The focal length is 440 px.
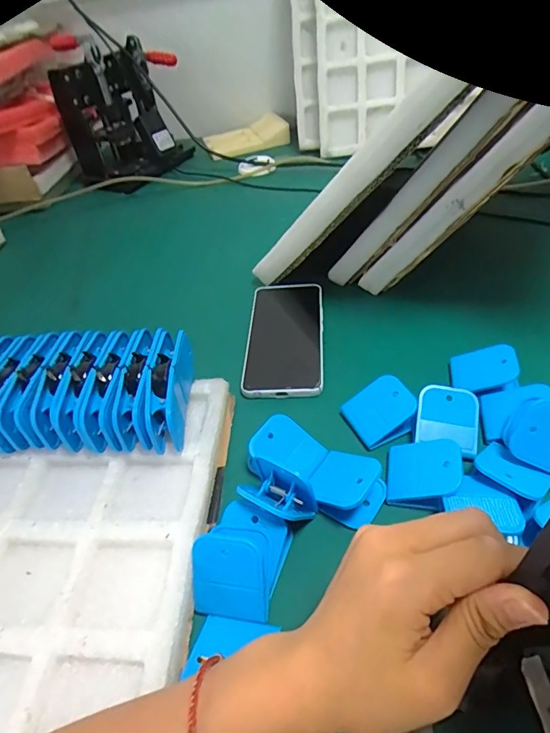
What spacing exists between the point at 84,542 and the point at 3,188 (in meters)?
0.670

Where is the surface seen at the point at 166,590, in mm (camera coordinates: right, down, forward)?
(-68, 139, 276)

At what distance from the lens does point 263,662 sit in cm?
20.0

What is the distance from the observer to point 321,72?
0.788m

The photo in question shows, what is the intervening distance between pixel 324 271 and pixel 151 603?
39.5cm

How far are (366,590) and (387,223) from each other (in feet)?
1.240

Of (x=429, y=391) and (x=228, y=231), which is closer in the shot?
(x=429, y=391)

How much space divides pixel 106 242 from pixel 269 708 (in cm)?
68.8

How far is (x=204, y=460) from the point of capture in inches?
13.40

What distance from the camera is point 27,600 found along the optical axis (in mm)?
284

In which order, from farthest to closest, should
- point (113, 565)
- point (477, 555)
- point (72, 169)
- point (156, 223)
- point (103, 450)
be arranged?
point (72, 169), point (156, 223), point (103, 450), point (113, 565), point (477, 555)

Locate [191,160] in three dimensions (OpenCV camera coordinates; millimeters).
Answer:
(-175, -432, 929)

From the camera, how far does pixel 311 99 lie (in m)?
0.846

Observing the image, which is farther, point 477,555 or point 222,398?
point 222,398

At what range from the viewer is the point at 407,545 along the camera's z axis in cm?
19.2

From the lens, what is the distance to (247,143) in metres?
0.955

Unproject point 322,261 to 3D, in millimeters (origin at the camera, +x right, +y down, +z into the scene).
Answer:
(57, -124, 527)

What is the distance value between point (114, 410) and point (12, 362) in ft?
0.404

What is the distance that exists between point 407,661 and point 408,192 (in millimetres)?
389

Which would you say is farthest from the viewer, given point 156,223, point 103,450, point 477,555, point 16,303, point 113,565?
point 156,223

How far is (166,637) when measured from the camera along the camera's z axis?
9.94 inches

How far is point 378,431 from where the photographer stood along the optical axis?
1.201 feet

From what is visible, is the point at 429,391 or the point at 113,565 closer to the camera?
the point at 113,565
